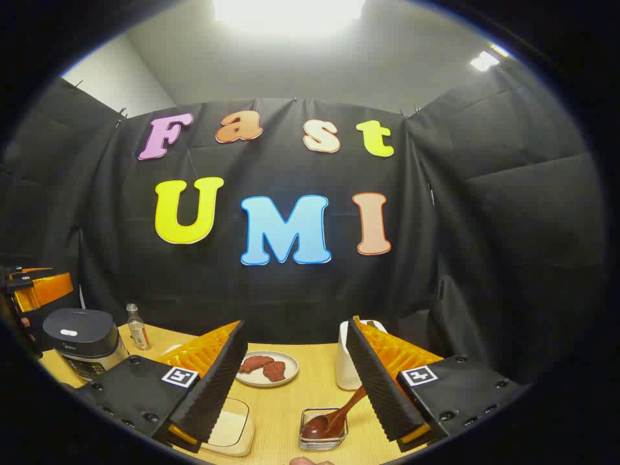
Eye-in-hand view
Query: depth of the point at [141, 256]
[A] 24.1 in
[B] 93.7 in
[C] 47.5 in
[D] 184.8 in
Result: A
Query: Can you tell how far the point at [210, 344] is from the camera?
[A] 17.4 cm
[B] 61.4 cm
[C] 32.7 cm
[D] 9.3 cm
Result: D
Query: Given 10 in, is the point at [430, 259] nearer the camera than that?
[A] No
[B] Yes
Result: A
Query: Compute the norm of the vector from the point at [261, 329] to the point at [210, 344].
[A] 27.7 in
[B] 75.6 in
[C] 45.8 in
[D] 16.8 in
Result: A
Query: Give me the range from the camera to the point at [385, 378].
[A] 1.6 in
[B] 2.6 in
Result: B
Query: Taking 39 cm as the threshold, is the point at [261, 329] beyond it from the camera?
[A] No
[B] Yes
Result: B
